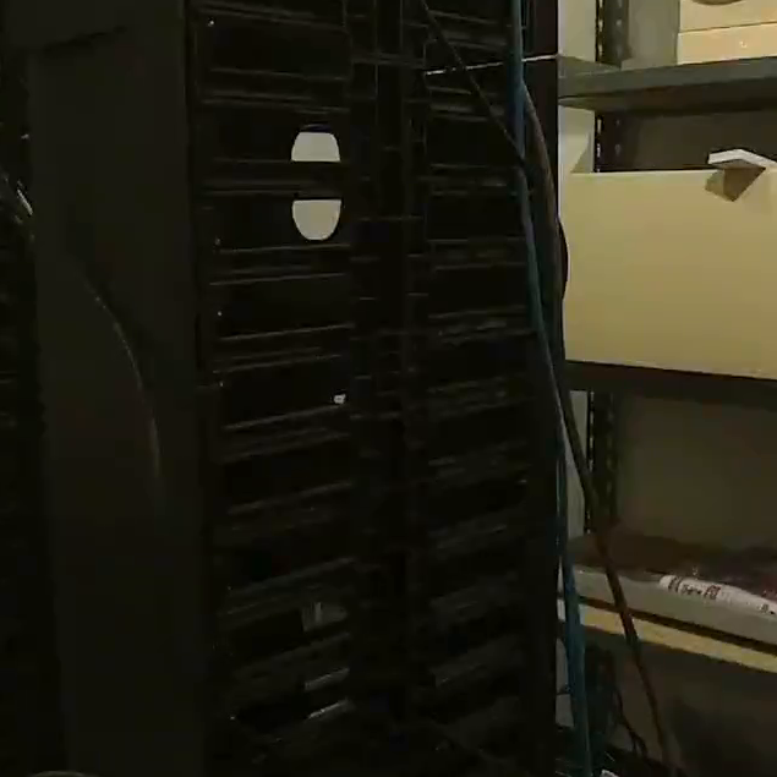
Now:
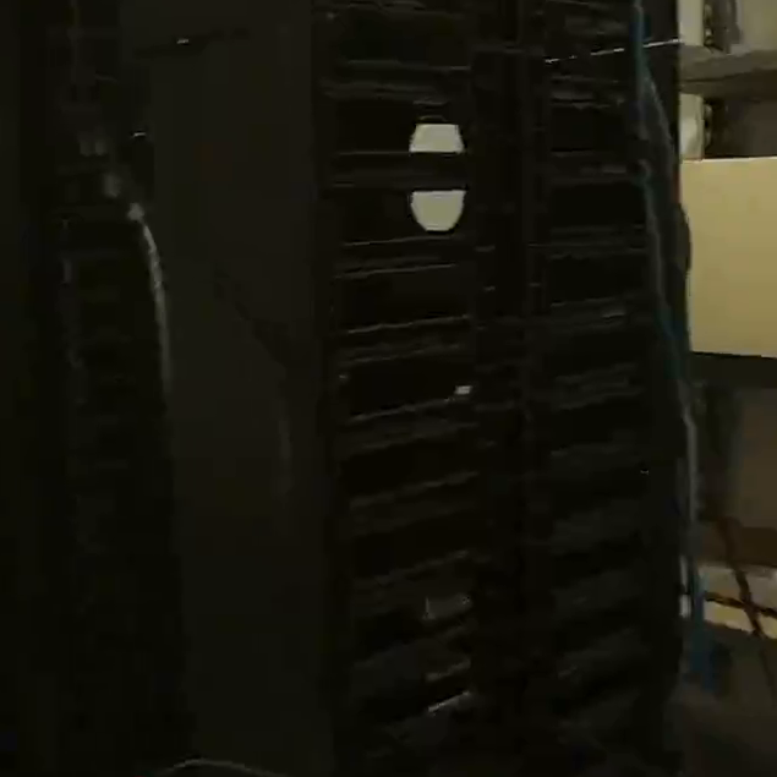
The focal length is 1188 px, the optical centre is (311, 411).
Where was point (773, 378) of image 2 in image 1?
[656, 388]
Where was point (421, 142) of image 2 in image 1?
[301, 151]
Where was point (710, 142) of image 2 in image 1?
[601, 156]
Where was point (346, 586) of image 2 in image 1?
[219, 595]
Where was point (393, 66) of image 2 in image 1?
[272, 75]
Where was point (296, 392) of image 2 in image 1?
[169, 399]
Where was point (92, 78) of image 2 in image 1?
out of view
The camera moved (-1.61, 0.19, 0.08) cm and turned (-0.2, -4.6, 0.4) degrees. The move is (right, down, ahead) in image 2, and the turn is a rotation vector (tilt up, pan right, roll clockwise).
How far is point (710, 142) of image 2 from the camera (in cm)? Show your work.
Same point in image 1: (601, 156)
Lens distortion: small
Without the rotation = (601, 156) rotated by (0.2, 4.6, -0.4) degrees = (703, 143)
Disparity in x = 703 - 710 = -7 px, too small to triangulate
Depth by eye: about 178.3 cm
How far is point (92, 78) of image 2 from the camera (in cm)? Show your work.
Same point in image 1: out of view, so can't triangulate
Depth by eye: about 121.7 cm
